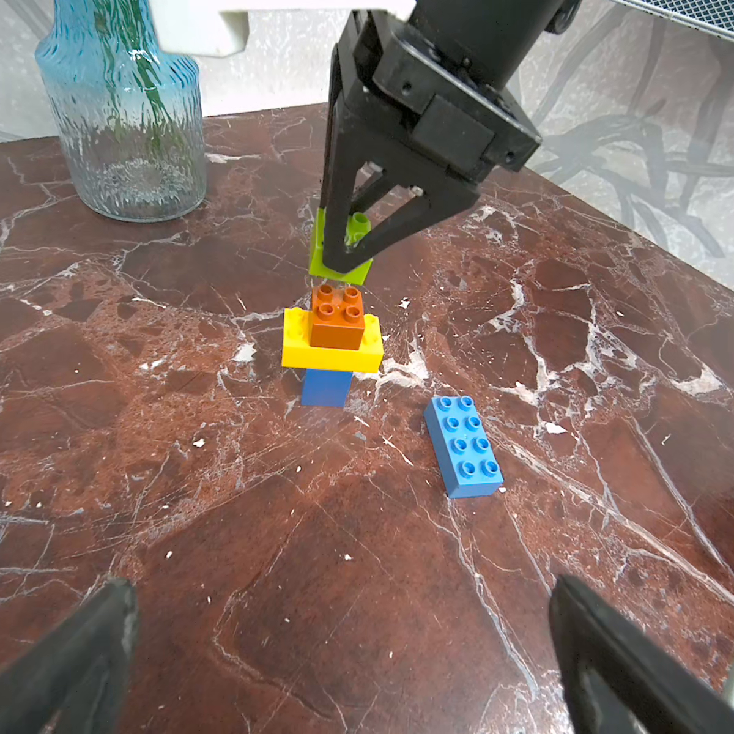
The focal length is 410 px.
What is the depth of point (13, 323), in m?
0.297
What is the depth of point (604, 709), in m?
0.079
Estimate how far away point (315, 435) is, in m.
0.283
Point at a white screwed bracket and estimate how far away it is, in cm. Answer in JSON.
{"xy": [200, 26], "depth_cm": 14.2}
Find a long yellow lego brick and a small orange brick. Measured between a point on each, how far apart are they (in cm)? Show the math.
Long yellow lego brick: pixel (306, 358), depth ≈ 26.1 cm
Small orange brick: pixel (339, 312), depth ≈ 25.1 cm
Difference in the image plane ≈ 3.3 cm
Depth difference = 26.1 - 25.1 = 1.0 cm
Total distance = √(difference in the image plane² + depth difference²) = √(3.3² + 1.0²) = 3.4 cm
